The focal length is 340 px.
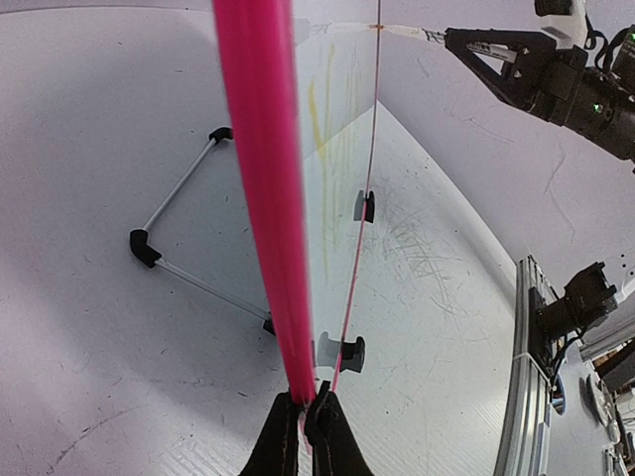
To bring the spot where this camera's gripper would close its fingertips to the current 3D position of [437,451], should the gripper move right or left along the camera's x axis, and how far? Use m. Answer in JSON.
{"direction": "right", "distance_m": 0.108}

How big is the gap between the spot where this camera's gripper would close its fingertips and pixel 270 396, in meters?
0.109

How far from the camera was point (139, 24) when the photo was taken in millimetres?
326

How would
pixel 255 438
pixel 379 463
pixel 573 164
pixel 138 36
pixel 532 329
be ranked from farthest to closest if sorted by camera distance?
1. pixel 573 164
2. pixel 532 329
3. pixel 138 36
4. pixel 379 463
5. pixel 255 438

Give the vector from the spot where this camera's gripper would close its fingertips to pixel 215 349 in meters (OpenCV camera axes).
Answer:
(-0.055, 0.018, 0.093)

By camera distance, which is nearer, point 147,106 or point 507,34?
point 507,34

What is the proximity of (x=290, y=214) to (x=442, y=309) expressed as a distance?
354 millimetres

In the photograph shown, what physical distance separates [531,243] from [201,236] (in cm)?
67.5

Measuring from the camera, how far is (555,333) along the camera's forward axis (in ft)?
1.441

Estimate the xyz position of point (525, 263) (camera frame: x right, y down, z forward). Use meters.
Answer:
(0.459, 0.067, 0.616)

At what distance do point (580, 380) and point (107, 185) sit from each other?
0.880m

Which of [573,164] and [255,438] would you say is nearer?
[255,438]

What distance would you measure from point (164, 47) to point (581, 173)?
0.731m

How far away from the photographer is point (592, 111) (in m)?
0.198

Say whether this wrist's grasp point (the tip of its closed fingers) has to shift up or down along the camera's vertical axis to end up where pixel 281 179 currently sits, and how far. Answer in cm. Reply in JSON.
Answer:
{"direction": "up", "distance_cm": 5.8}

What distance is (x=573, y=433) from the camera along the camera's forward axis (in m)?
0.382

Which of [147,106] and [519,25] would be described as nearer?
[147,106]

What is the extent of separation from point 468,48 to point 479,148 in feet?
1.429

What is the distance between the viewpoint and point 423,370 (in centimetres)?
27.9

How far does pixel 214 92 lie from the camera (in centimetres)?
33.1

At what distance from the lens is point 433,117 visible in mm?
629

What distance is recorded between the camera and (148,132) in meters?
0.247

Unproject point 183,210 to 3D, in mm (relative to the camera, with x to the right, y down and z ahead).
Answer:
(-89, -15, 228)

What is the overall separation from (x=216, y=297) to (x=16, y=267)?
126mm

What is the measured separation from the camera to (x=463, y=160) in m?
0.630

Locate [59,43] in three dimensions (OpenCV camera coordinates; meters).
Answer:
(-0.247, -0.186, 0.233)

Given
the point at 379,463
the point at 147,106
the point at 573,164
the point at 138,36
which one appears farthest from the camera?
the point at 573,164
